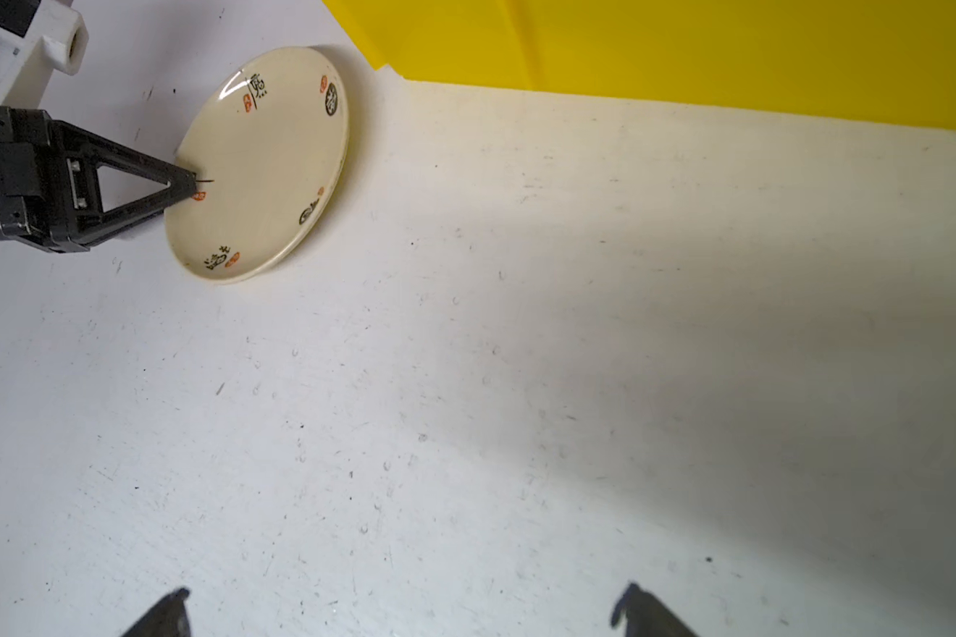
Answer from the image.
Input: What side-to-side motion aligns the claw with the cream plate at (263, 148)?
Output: 3.9 inches to the left
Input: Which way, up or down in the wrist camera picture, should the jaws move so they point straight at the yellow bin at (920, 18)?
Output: up
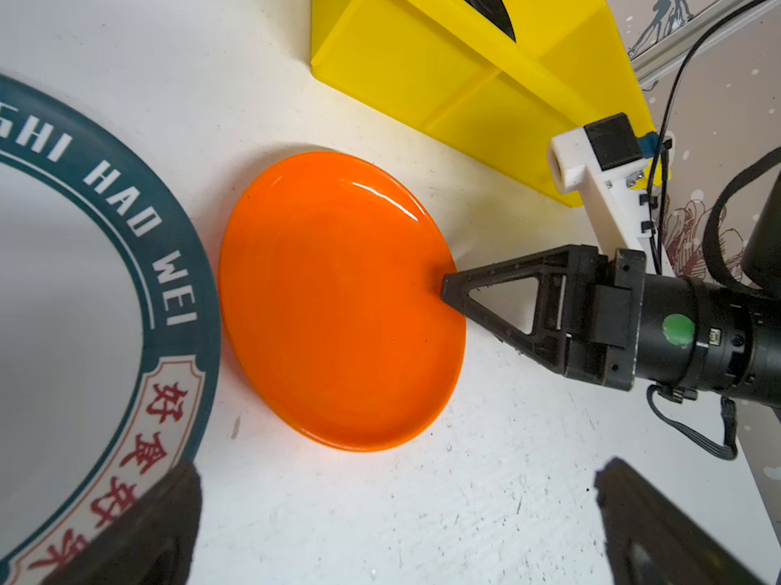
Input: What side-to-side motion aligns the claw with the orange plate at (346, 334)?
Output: 1.1 inches to the left
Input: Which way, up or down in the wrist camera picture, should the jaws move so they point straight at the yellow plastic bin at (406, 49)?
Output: up
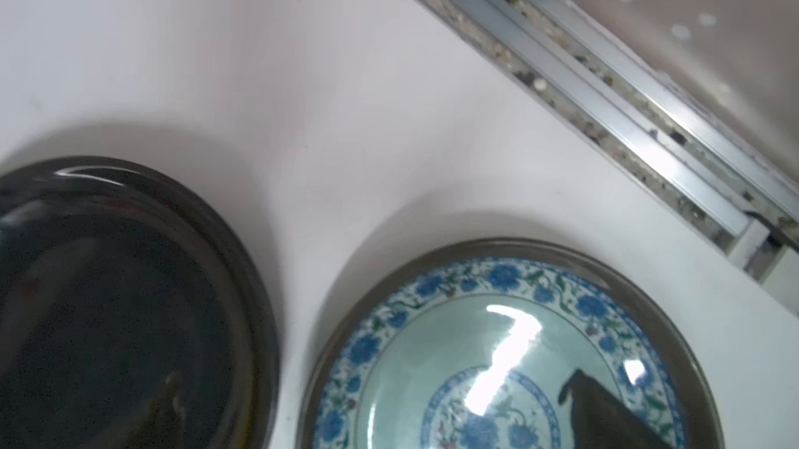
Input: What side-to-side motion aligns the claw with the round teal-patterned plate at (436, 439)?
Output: 0.9 inches to the right
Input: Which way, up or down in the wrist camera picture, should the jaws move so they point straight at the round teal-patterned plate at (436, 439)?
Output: down
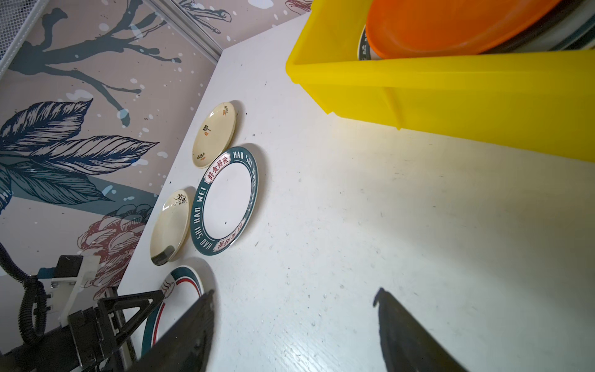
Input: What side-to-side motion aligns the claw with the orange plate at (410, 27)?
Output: 4.2 inches to the right
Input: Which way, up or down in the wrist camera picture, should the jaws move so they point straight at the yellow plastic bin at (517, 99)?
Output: up
